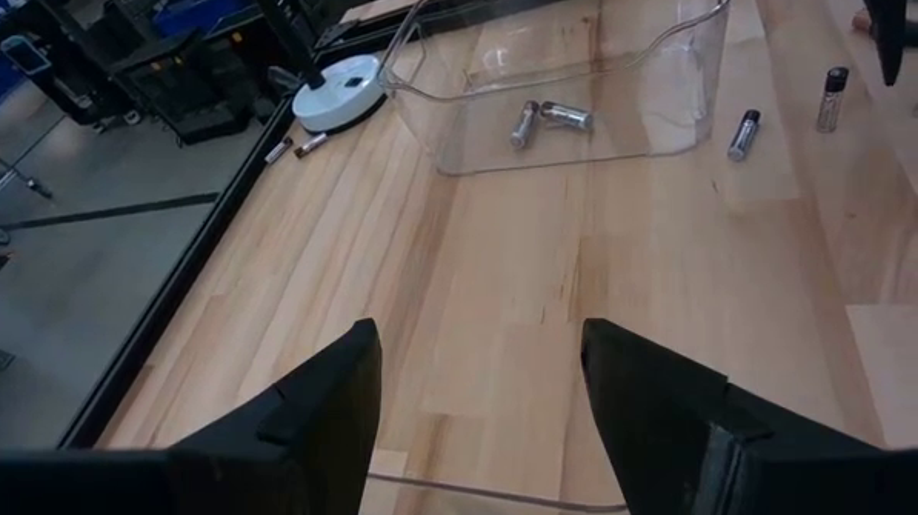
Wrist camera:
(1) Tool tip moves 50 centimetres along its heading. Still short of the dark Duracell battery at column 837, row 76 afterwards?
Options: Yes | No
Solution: No
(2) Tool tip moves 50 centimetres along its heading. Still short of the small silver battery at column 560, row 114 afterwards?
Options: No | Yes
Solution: No
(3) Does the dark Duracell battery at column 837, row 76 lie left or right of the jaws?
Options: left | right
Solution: right
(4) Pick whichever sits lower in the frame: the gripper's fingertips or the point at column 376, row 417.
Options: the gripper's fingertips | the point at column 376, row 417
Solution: the point at column 376, row 417
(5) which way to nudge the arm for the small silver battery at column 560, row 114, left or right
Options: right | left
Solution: right
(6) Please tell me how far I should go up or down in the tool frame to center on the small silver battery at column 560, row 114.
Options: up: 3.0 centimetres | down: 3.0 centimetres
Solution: up: 3.0 centimetres
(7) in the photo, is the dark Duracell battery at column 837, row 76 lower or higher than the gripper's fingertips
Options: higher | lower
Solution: higher
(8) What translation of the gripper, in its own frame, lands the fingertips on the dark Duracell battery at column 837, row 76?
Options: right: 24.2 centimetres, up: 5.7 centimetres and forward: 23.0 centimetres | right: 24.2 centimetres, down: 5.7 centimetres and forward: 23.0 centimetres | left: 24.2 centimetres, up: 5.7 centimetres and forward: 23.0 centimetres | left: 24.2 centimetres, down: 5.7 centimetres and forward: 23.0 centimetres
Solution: right: 24.2 centimetres, up: 5.7 centimetres and forward: 23.0 centimetres
